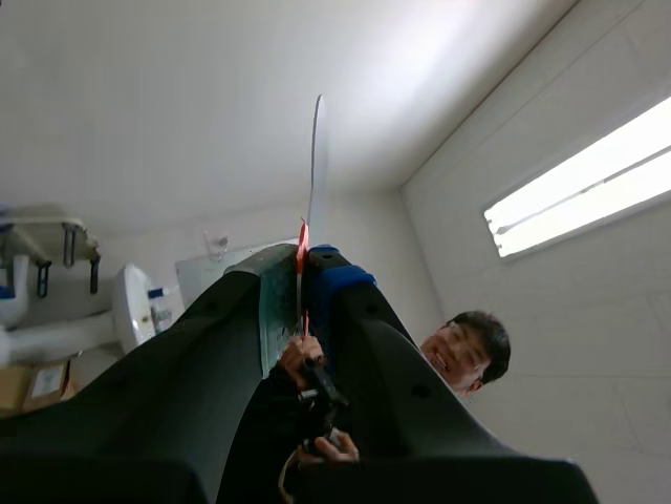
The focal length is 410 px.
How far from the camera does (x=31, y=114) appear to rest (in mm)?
1240

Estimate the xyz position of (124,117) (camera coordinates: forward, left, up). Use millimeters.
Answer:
(1373, 736, 447)

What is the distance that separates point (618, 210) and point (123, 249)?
235.8 cm

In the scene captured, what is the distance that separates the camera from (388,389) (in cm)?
6.6

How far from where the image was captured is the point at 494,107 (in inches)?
68.27

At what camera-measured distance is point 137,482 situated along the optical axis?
4.1 cm

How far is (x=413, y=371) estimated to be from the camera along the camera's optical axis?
70mm

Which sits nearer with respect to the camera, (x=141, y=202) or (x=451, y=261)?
(x=141, y=202)

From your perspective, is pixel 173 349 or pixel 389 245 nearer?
pixel 173 349

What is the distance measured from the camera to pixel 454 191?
2.148 meters

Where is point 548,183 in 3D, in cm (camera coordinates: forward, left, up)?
(155.6, -78.9, 25.3)

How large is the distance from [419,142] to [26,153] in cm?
165.6

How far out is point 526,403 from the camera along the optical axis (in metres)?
1.946

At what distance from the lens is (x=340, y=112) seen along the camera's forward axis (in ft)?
5.477

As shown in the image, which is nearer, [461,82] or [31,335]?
[461,82]

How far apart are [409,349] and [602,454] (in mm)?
1964

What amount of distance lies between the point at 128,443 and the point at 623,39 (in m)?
1.547
